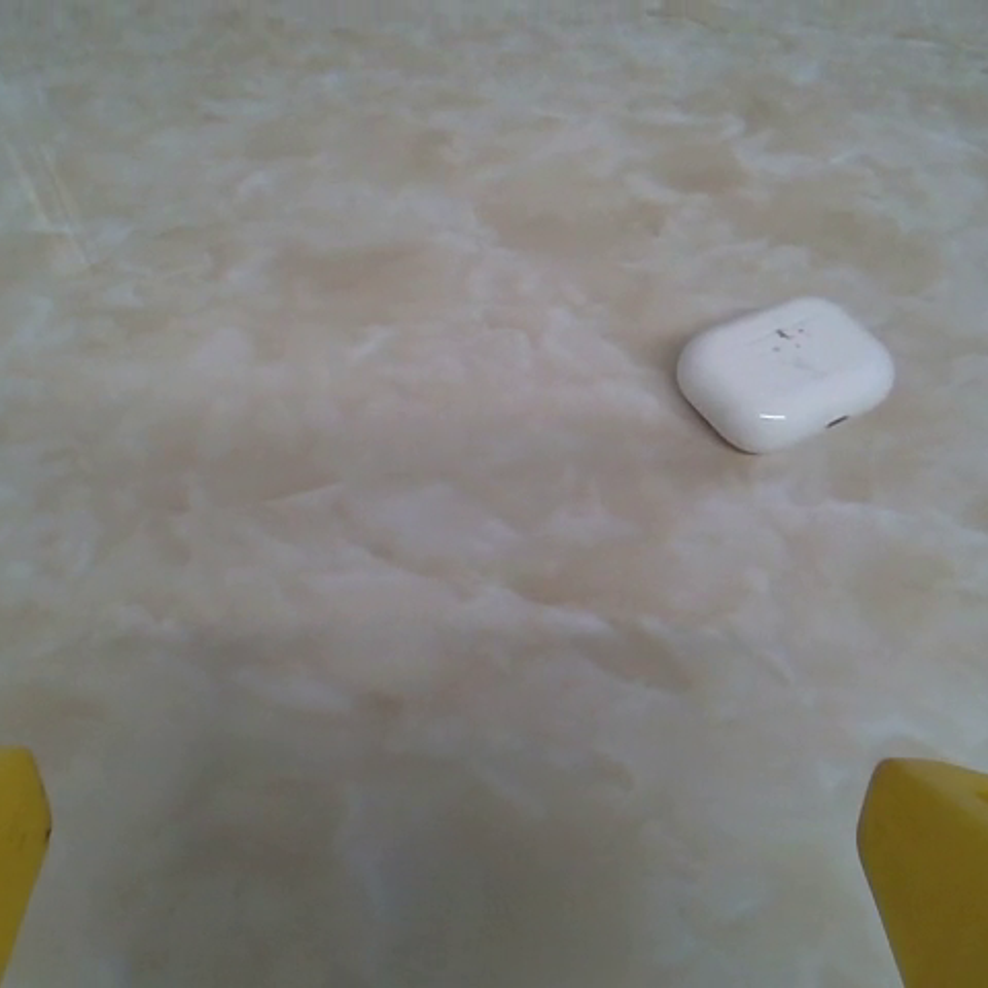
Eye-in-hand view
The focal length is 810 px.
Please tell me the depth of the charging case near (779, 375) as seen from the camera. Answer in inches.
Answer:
9.0
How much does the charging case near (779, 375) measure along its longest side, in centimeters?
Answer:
5.8
